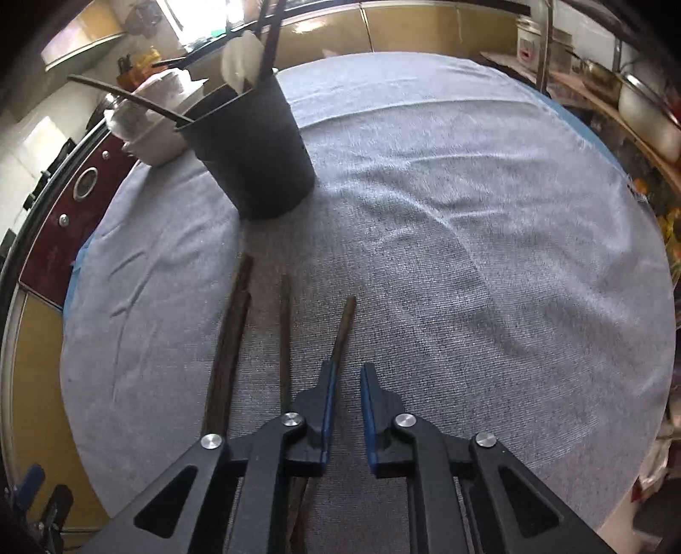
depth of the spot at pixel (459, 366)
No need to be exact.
12 centimetres
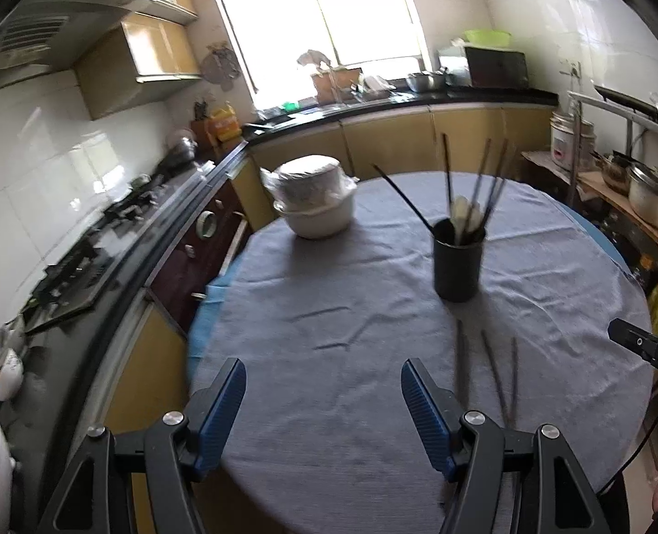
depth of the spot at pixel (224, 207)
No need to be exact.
79 centimetres
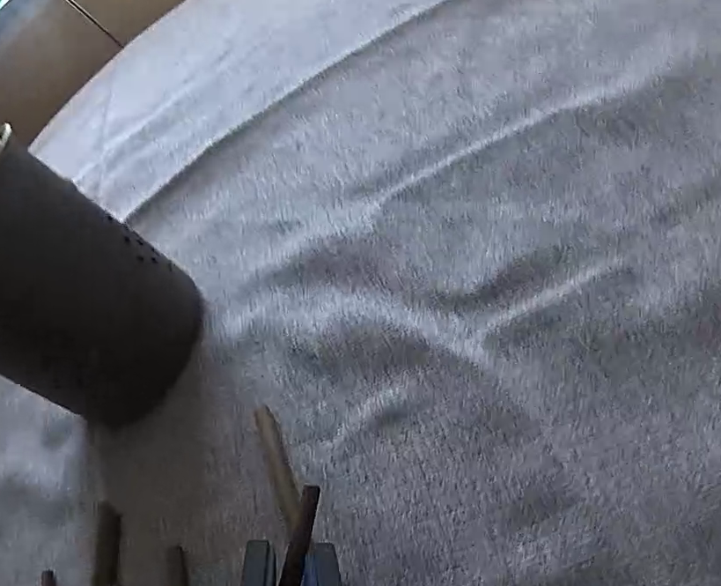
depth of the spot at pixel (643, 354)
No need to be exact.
11 centimetres
